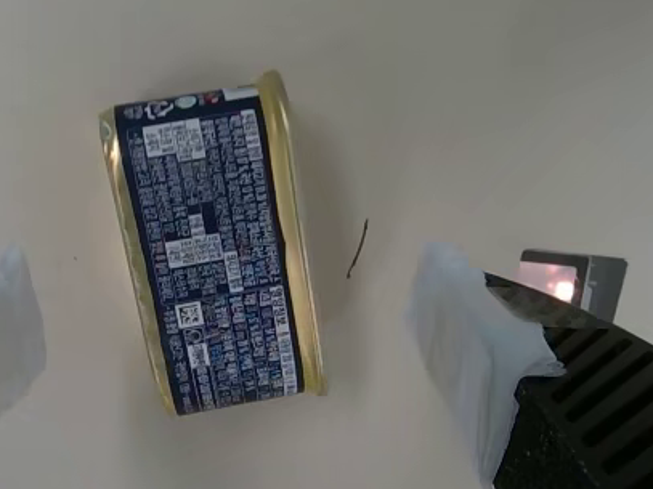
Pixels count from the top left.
Edge to edge, how wide is the can near <201, 164>?
=> 51 mm
Tell me the actual length of the can near <201, 164>.
=> 91 mm
Range to the can near <201, 164>?
=> 173 mm
